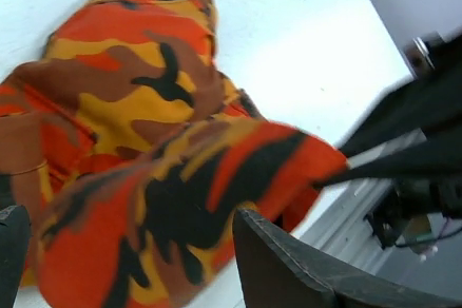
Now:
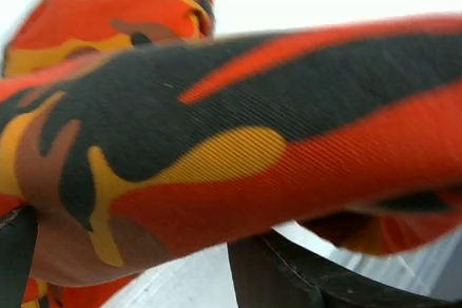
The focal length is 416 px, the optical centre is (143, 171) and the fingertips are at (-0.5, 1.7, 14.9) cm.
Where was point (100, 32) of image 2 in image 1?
[135, 37]
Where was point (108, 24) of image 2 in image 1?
[141, 33]
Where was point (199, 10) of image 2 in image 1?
[212, 36]
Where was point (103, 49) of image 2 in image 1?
[136, 50]
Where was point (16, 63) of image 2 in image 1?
[61, 49]
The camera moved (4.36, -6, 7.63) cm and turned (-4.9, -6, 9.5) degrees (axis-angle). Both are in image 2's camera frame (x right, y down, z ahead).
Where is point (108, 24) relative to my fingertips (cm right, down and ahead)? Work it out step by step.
In image 1: (141, 33)
Lens distortion: small
With the camera's turn undone = (141, 33) rotated by (4.9, 6, -9.5) degrees = (159, -9)
Parallax in x = 159 − 108 = 51 px
Pixels from centre = 159 − 143 = 16 px
Depth = (focal length × move right − pixels from centre × move ahead) ÷ parallax = (416 × 4.36 − 16 × 7.63) ÷ 51 = (1813.76 − 122.08) ÷ 51 = 1691.68 ÷ 51 = 33.2 cm
Right of the camera ≈ -2.9 cm
Down from the camera ≈ -11.8 cm
From the fingertips = (right, down, depth) − fingertips = (-2.9, -11.8, 33.2) − (-0.5, 1.7, 14.9) = (-2.4, -13.5, 18.3) cm
Between the fingers? no
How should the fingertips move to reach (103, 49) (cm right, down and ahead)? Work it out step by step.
In image 1: (136, 50)
Lens distortion: small
With the camera's turn undone = (136, 50) rotated by (4.9, 6, -9.5) degrees = (156, 10)
Parallax in x = 156 − 103 = 53 px
Pixels from centre = 156 − 143 = 13 px
Depth = (focal length × move right − pixels from centre × move ahead) ÷ parallax = (416 × 4.36 − 13 × 7.63) ÷ 53 = (1813.76 − 99.19) ÷ 53 = 1714.57 ÷ 53 = 32.4 cm
Right of the camera = (x − centre x) × depth ÷ focal length = (103 − 143) × 32.4 ÷ 416 = -3.1 cm
Down from the camera = (y − centre y) × depth ÷ focal length = (49 − 171) × 32.4 ÷ 416 = -9.5 cm
From the fingertips = (right, down, depth) − fingertips = (-3.1, -9.5, 32.4) − (-0.5, 1.7, 14.9) = (-2.6, -11.2, 17.5) cm
Between the fingers? no
